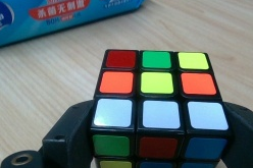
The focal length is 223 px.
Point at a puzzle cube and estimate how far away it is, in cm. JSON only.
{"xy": [158, 119], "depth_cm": 8.1}
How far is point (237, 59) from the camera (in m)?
0.22
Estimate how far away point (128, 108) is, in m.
0.09
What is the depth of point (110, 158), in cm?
8.8
